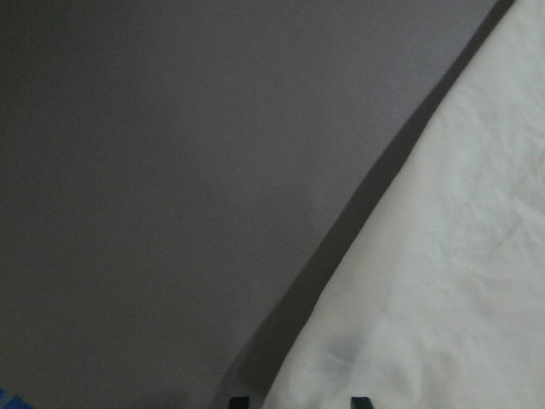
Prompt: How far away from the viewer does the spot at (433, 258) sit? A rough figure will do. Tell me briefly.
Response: I'd say 0.20 m.

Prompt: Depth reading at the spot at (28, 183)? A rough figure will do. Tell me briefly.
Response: Roughly 0.16 m.

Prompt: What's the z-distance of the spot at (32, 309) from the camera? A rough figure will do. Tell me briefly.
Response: About 0.16 m from the camera.

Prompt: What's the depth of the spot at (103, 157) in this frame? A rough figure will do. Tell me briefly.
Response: Around 0.16 m.

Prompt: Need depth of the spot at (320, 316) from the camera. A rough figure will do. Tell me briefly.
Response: That's 0.18 m.

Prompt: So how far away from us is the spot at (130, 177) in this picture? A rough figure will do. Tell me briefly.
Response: 0.17 m from the camera.

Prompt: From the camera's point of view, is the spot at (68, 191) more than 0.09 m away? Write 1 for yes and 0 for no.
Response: 1

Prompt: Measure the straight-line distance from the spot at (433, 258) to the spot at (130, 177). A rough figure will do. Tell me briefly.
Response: 0.15 m or so.

